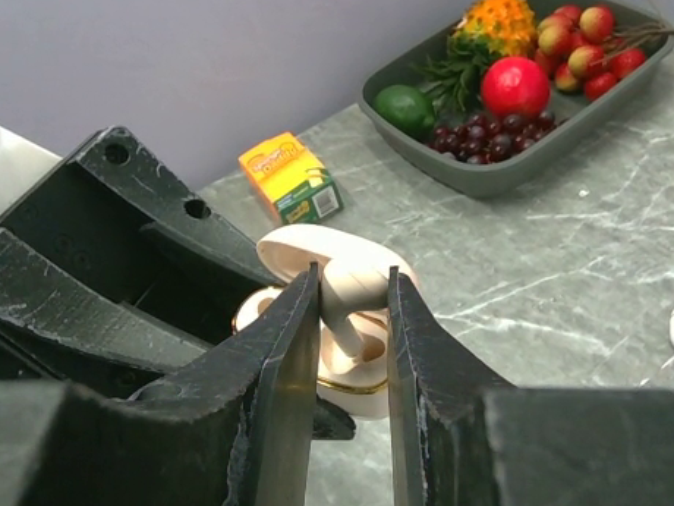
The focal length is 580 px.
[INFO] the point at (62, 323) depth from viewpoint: 0.176 meters.
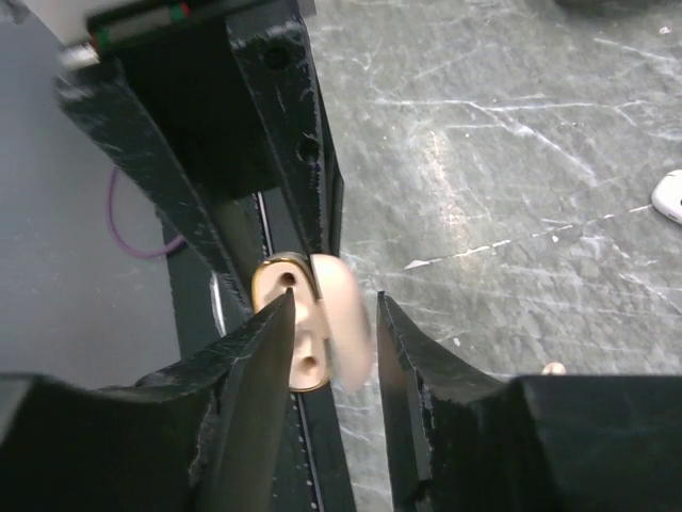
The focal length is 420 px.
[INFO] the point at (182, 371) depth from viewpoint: 0.082 meters.
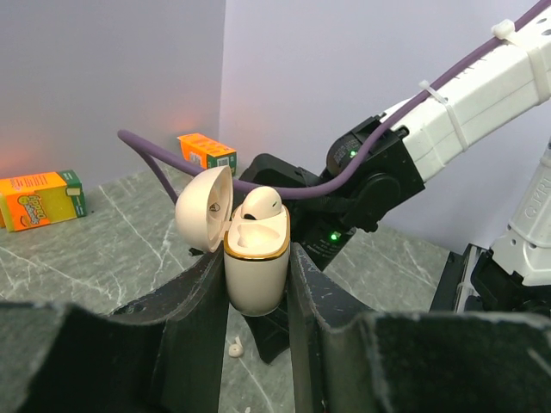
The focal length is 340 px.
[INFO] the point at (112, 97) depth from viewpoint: 0.703 meters.
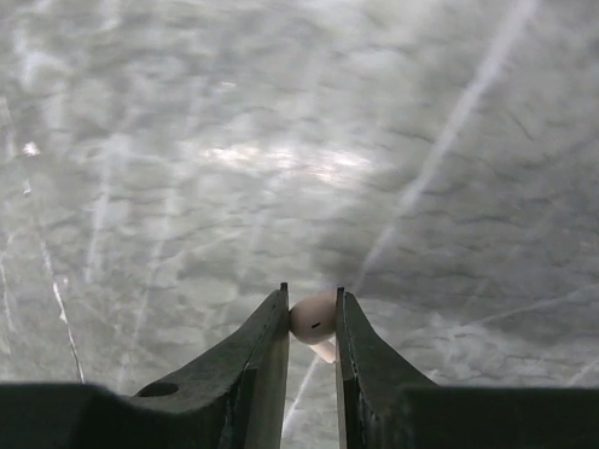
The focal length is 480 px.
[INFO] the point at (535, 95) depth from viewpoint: 0.117 meters.
